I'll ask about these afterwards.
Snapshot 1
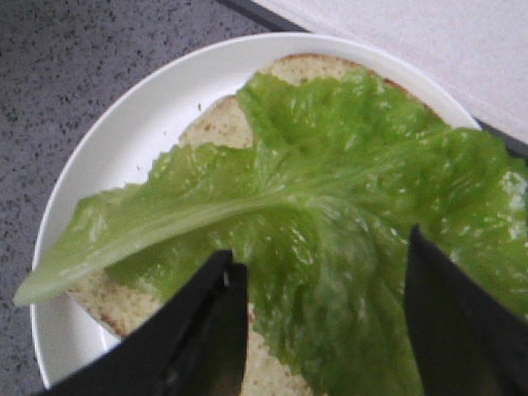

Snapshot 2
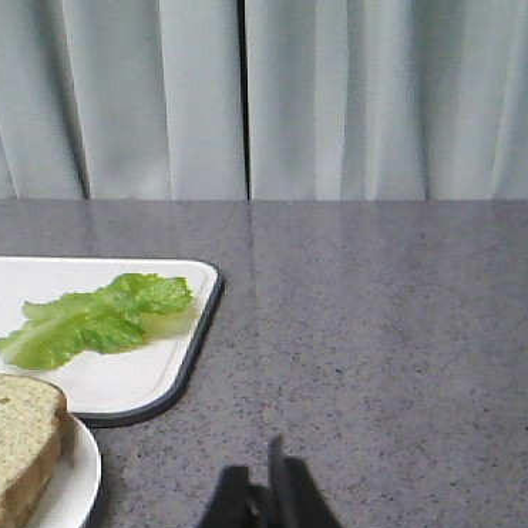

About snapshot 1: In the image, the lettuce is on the right.
